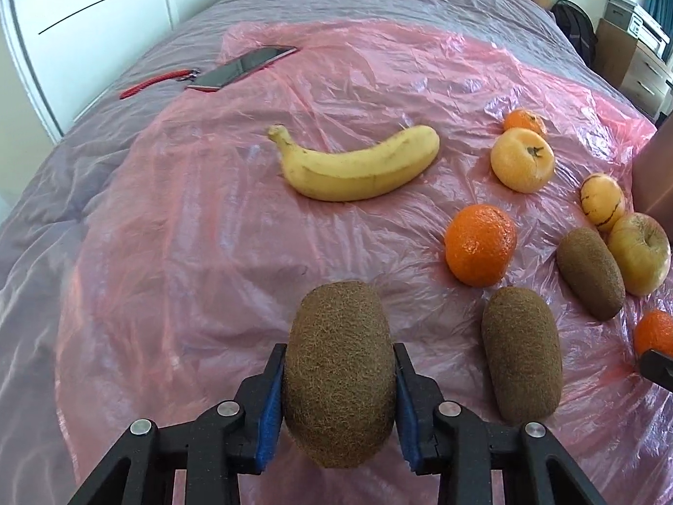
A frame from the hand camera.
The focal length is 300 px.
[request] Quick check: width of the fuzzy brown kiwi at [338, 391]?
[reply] 3.7 centimetres
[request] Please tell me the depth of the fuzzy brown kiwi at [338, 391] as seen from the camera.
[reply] 8.7 centimetres
